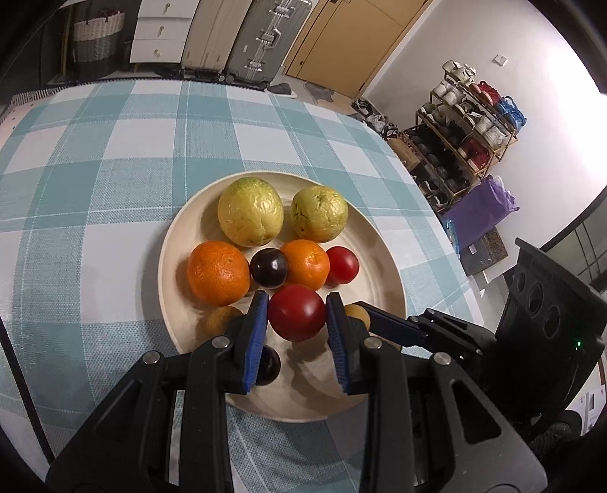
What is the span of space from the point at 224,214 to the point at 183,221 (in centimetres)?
2.8

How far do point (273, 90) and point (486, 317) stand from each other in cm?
219.5

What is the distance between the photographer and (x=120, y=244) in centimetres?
13.0

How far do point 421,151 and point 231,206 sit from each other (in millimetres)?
1667

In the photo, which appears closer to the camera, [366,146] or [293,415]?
[293,415]

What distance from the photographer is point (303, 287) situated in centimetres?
12.0

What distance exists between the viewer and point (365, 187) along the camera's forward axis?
0.31 metres

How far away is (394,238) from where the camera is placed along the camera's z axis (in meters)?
0.28

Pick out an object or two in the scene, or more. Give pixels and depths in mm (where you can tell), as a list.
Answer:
- shoe rack (467, 125): 1127 mm
- dark plum (268, 267): 135 mm
- small red tomato (342, 264): 176 mm
- cream plate (379, 288): 205 mm
- table (95, 171)

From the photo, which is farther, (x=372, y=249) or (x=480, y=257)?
(x=480, y=257)

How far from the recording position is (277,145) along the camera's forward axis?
271mm

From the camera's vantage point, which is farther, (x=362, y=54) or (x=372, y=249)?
(x=362, y=54)

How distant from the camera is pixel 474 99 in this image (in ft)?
3.32

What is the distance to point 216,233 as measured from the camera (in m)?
0.16

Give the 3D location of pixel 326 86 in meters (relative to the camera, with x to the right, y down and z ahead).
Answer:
(0.285, -1.483, 1.941)

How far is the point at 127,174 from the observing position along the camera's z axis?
15.8cm

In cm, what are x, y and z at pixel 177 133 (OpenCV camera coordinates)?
(-12.9, -11.1, 20.9)

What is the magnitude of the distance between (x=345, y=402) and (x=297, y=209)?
0.477ft
